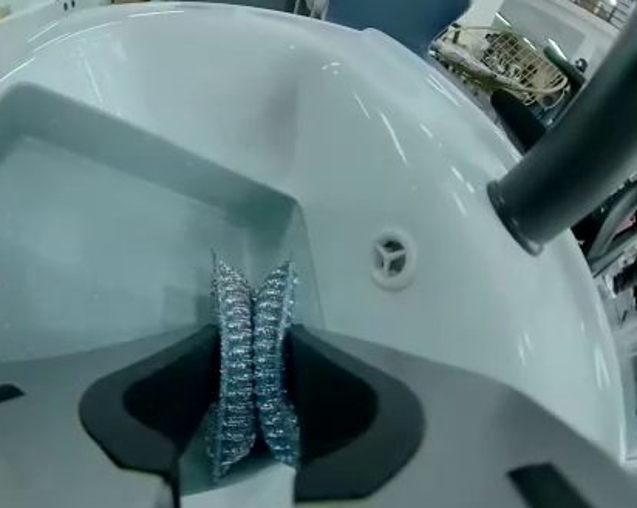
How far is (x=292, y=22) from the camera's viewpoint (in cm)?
18.1

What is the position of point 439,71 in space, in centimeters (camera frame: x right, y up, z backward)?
(33.9, 44.0, -48.1)

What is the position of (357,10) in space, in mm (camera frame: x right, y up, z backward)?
(167, 700, -482)

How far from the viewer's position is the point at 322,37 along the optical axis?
0.182 metres

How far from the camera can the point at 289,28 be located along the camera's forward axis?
0.171 m

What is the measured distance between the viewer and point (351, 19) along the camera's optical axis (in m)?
0.503

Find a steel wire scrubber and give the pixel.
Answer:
[252,348]

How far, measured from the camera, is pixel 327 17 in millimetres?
486

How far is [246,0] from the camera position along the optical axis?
1.579 ft

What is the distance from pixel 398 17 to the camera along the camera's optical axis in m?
0.508

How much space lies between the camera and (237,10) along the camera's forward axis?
0.158 meters

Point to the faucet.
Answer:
[630, 37]
